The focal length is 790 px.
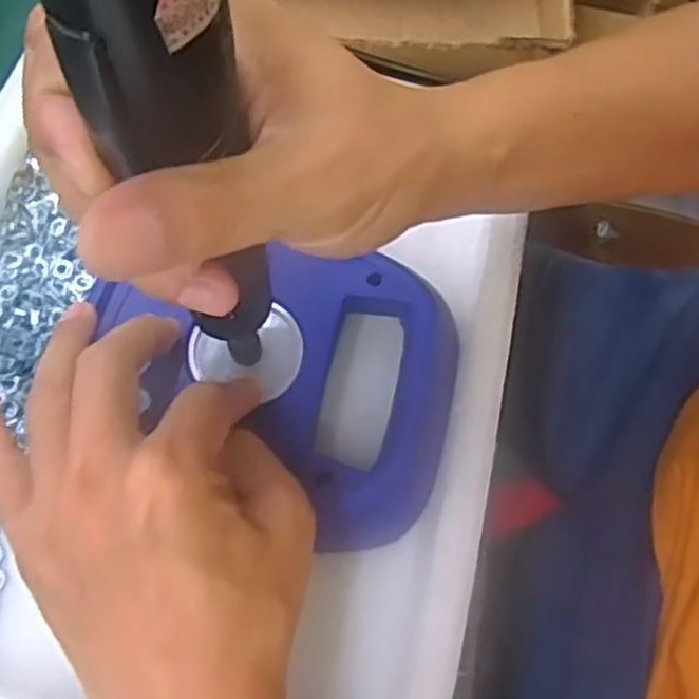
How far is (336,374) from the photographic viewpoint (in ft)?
1.314

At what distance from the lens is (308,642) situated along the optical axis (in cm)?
35.7

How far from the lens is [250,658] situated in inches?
10.81

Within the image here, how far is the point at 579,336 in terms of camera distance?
2.106 feet

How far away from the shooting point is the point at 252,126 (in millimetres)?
218

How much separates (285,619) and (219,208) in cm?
15.5

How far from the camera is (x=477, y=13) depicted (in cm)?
50.1

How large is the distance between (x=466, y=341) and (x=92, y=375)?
18.1 centimetres

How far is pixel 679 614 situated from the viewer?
474 millimetres

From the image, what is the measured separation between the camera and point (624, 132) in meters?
0.310

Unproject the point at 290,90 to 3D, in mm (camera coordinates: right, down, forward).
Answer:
(-17, -75, 219)

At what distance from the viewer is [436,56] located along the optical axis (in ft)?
1.473

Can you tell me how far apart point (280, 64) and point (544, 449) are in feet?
1.615

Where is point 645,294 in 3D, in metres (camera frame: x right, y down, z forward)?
(0.230, -0.047, 0.628)

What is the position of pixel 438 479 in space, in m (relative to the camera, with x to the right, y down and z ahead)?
(0.039, 0.056, 0.364)
